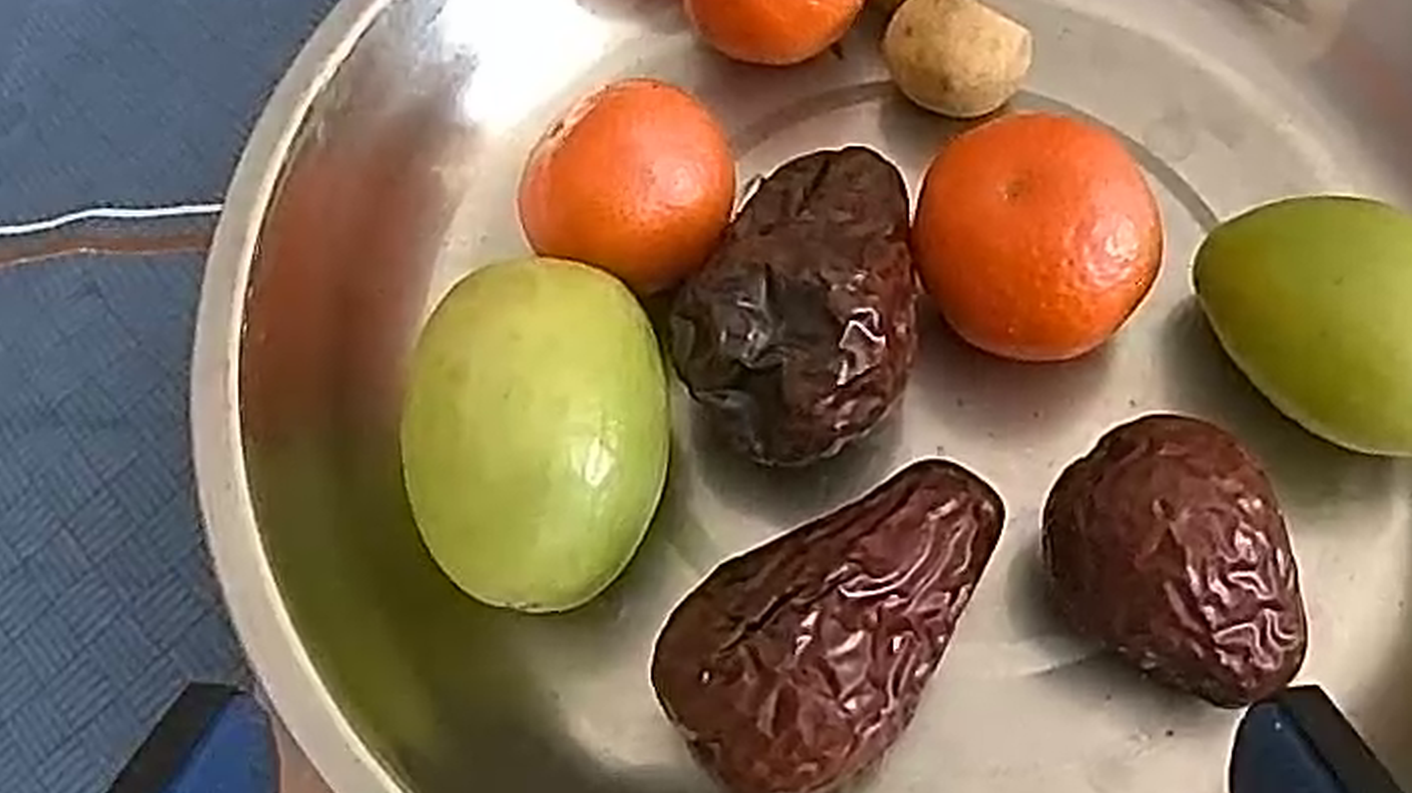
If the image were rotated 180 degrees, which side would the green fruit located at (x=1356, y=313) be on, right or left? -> left
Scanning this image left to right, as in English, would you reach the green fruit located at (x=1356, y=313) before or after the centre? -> after
